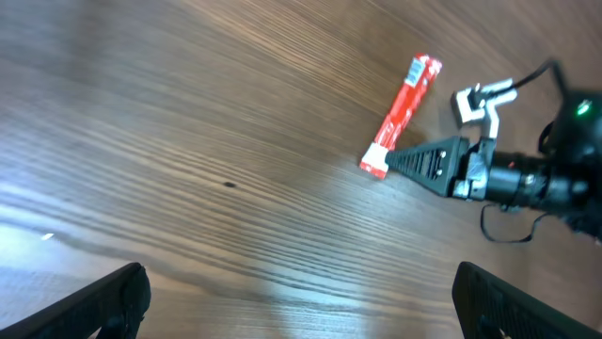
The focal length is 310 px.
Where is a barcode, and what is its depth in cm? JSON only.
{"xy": [417, 69], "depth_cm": 36.9}
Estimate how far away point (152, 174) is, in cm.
29.3
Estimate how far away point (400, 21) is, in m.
0.35
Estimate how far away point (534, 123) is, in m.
0.48
